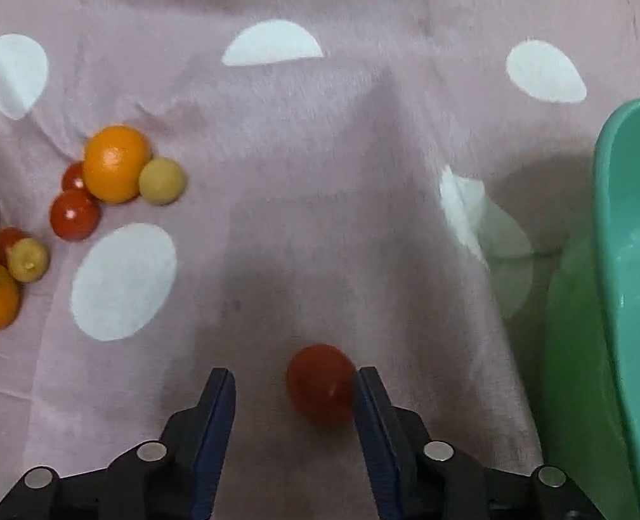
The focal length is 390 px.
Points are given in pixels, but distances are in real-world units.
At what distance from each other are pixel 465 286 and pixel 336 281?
0.057 meters

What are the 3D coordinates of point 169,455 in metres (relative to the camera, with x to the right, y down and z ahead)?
(-0.033, 0.043, 0.074)

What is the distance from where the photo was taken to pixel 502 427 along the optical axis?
9.7 cm

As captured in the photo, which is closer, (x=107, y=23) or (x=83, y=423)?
(x=83, y=423)

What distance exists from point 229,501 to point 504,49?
32.6 cm

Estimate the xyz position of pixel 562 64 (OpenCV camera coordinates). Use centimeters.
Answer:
(19.1, -15.3, 23.5)

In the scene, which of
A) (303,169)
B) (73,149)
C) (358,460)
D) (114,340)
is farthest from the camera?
(73,149)

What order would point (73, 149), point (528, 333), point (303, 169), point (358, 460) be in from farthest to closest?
point (73, 149) → point (303, 169) → point (528, 333) → point (358, 460)

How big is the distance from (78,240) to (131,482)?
0.595 feet

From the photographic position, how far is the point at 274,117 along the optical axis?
20.8 centimetres

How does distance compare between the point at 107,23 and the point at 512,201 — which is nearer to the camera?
the point at 512,201

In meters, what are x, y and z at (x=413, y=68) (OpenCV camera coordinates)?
(0.064, -0.129, 0.237)

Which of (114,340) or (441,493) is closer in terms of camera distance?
(441,493)

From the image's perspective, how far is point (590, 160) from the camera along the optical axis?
187 mm

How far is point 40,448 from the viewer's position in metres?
0.135

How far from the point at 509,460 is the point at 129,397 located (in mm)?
150

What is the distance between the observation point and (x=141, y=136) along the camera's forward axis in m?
0.200

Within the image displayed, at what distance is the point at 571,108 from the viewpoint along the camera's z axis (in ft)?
0.712

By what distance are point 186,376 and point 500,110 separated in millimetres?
234

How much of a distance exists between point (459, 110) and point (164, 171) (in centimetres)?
17.5

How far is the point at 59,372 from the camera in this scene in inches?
6.27

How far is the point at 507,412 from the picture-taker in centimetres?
9.8

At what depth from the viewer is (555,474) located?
2.59 inches
